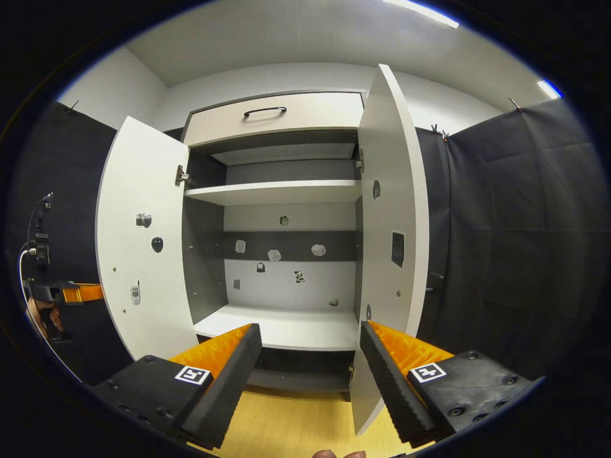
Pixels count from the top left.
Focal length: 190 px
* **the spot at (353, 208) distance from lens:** 576 mm
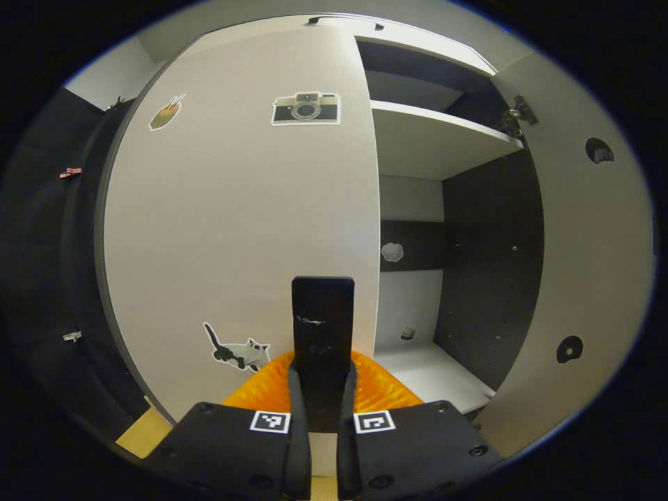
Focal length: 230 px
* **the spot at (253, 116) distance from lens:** 133 mm
